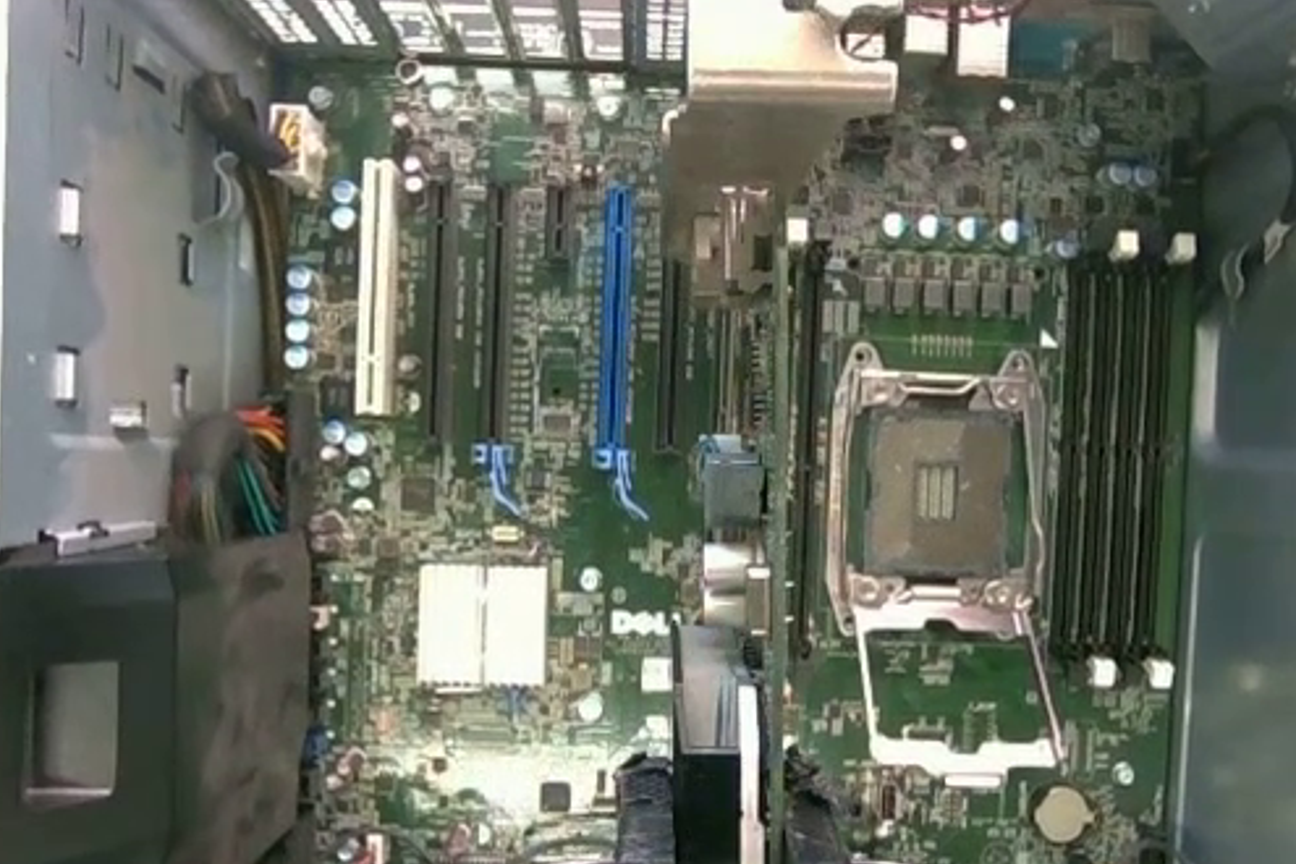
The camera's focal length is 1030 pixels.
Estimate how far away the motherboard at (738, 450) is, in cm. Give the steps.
Real size ≈ 30.3 cm
Edges: (320, 432), (1180, 469)
Apparent size = √((1180 - 320)² + (469 - 432)²) = 861 px
Distance = focal length · real size / apparent size = 1030 · 30.3 / 861 = 36.2 cm
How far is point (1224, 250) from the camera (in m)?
0.351
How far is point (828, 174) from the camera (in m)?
0.363
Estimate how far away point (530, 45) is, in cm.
34.3
